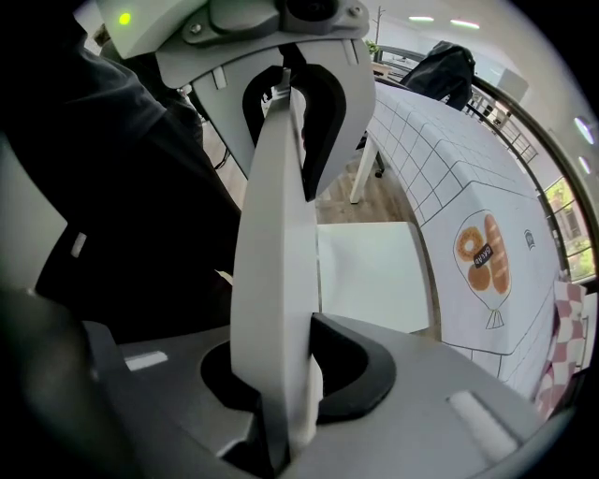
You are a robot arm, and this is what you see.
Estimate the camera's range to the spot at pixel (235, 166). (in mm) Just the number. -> 1233
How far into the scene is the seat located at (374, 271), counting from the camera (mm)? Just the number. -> 434
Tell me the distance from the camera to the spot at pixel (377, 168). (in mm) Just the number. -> 1081
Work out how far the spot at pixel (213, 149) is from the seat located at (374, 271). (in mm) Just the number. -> 2089
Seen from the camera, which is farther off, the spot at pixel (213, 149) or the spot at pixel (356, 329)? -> spot at pixel (213, 149)
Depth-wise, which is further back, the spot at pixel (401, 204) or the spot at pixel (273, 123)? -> spot at pixel (401, 204)
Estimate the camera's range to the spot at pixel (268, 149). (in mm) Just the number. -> 80
